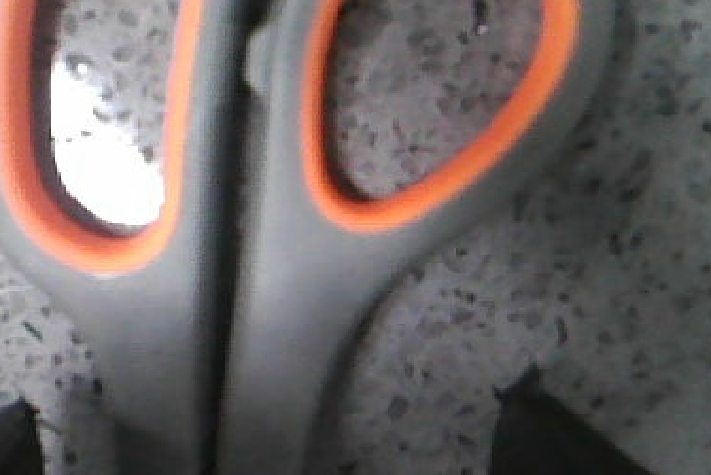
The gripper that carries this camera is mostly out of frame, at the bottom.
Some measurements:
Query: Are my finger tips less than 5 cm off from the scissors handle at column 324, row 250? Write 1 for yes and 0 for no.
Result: 1
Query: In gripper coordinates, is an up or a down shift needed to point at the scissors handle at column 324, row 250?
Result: up
